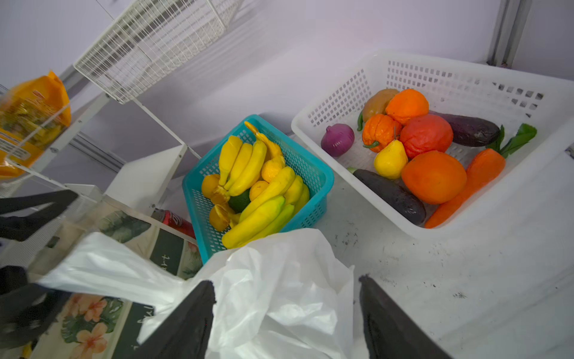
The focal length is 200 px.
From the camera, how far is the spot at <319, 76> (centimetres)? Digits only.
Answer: 50.2
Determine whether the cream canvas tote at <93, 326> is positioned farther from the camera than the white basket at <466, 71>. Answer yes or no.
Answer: no
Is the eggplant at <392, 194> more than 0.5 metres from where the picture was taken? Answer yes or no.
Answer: no
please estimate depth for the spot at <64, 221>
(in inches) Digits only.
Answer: 13.7
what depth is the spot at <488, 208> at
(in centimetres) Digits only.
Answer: 21.1
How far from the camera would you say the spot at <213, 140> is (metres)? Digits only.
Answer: 0.681
